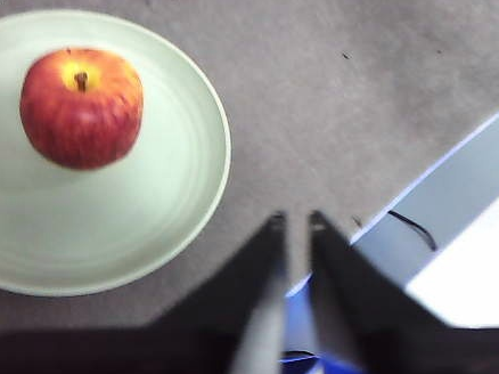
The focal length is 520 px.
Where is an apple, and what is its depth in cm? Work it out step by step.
Position in the image: (80, 107)
Opposite edges: (81, 48), (81, 169)
Span in pixels = 169 - 48 = 121 px
Actual span ≈ 7.4 cm
Depth = focal length × actual span / span in pixels = 520 × 7.4 / 121 = 31.8 cm
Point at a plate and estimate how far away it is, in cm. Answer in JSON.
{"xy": [154, 214], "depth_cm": 34.3}
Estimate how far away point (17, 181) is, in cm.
32.5
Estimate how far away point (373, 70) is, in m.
0.488
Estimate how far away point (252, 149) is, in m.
0.400
